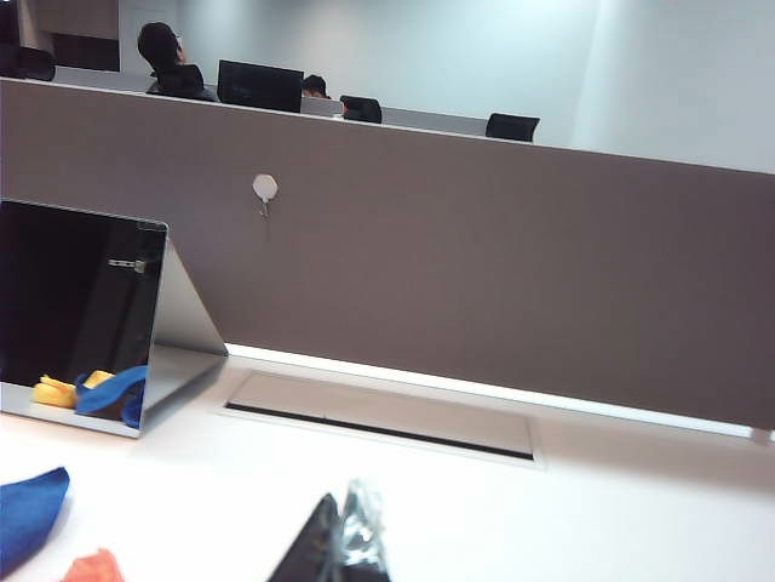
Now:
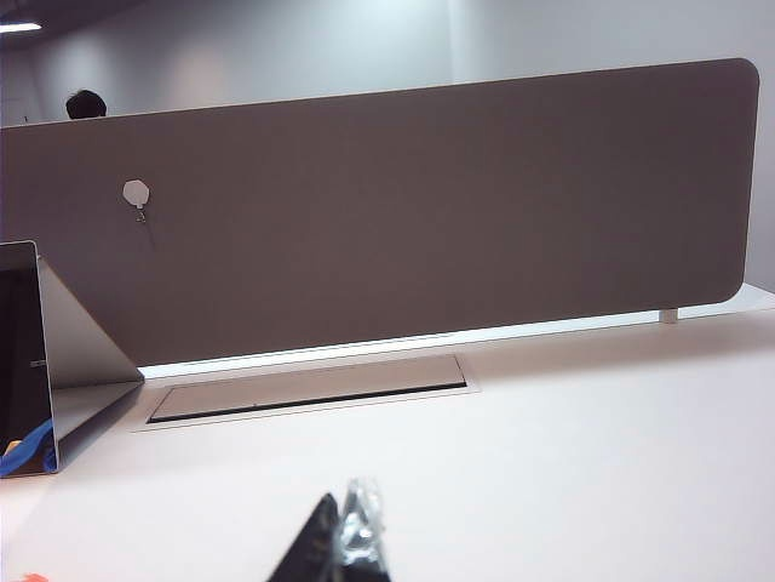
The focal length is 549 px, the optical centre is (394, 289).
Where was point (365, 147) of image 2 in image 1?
[492, 194]
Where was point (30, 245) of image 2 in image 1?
[164, 228]
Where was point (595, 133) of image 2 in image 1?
[737, 236]
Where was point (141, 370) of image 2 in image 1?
[227, 346]
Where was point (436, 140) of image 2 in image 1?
[566, 203]
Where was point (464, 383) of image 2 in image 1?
[531, 455]
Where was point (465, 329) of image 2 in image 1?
[543, 392]
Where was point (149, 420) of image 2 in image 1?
[227, 403]
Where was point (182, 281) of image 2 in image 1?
[285, 277]
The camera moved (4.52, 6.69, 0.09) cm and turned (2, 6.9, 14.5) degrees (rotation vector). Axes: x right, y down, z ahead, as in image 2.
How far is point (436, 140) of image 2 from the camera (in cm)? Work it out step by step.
Same point in image 1: (566, 203)
Lens distortion: small
Corrected for the turn = (566, 203) rotated by (-2, -6.9, -14.5) degrees = (472, 194)
Parallax in y = 194 - 140 = 54 px
Pixels from centre = 194 - 289 = -95 px
Depth = (focal length · move down - pixels from centre · move ahead) / parallax = (549 · 6.69 - (-95) · 0.09) / 54 = (3672.81 - (-8.55)) / 54 = 3681.36 / 54 = 68.2 cm
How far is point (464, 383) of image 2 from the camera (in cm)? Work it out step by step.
Same point in image 1: (531, 455)
Lens distortion: small
Corrected for the turn = (531, 455) rotated by (-2, -6.9, -14.5) degrees = (503, 440)
Parallax in y = 440 - 383 = 57 px
Pixels from centre = 440 - 289 = 151 px
Depth = (focal length · move down - pixels from centre · move ahead) / parallax = (549 · 6.69 - 151 · 0.09) / 57 = (3672.81 - 13.59) / 57 = 3659.22 / 57 = 64.2 cm
